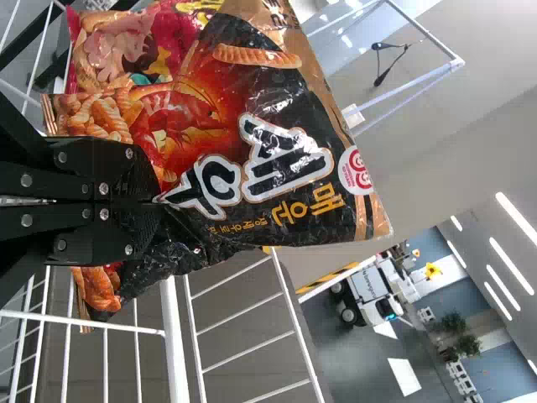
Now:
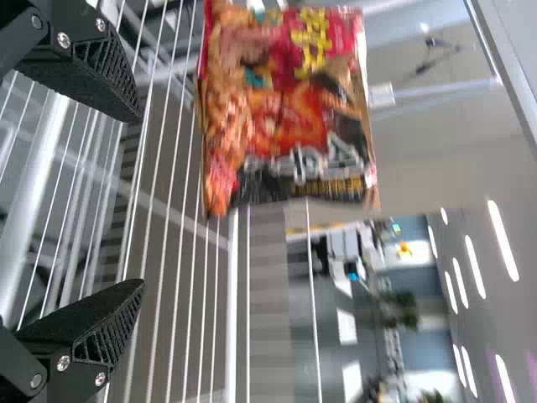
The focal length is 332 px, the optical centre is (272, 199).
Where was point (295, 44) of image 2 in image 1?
[184, 15]
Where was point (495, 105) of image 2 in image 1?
[465, 88]
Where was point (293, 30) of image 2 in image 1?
[178, 2]
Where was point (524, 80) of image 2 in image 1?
out of view
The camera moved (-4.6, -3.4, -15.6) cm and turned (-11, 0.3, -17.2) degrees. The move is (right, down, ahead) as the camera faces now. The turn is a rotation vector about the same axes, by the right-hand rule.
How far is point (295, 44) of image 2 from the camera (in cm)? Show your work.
In image 1: (184, 15)
Lens distortion: small
Without the rotation = (184, 15) rotated by (11, -0.3, 17.2) degrees = (247, -101)
Disparity in y = -101 − 44 = -145 px
Pixels from centre = -101 − 199 = -300 px
Depth = (focal length × move down − pixels from centre × move ahead) ÷ disparity = (332 × (-3.4) − (-300) × (-15.6)) ÷ (-145) = (-1128.8 − 4680) ÷ (-145) = -5808.8 ÷ (-145) = 40.1 cm
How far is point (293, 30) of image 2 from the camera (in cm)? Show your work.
In image 1: (178, 2)
Lens distortion: small
Without the rotation = (178, 2) rotated by (11, -0.3, 17.2) degrees = (244, -120)
Disparity in y = -120 − 30 = -150 px
Pixels from centre = -120 − 199 = -319 px
Depth = (focal length × move down − pixels from centre × move ahead) ÷ disparity = (332 × (-3.4) − (-319) × (-15.6)) ÷ (-150) = (-1128.8 − 4976.4) ÷ (-150) = -6105.2 ÷ (-150) = 40.7 cm
